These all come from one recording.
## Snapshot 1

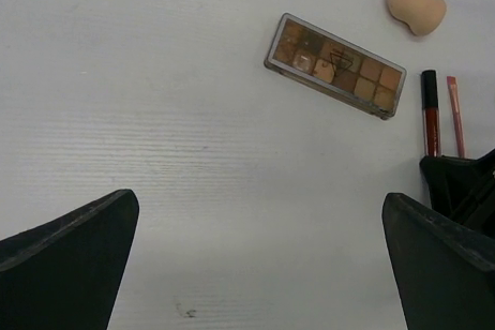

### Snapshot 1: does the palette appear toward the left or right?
Right.

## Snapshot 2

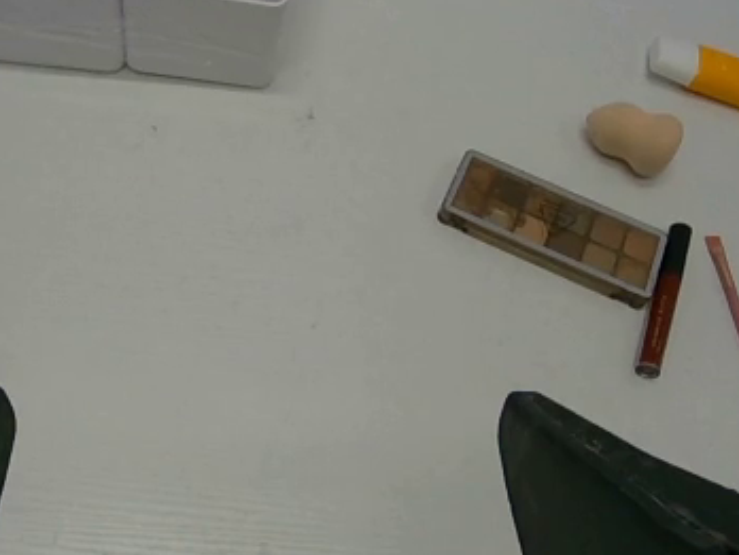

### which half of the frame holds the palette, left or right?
Right.

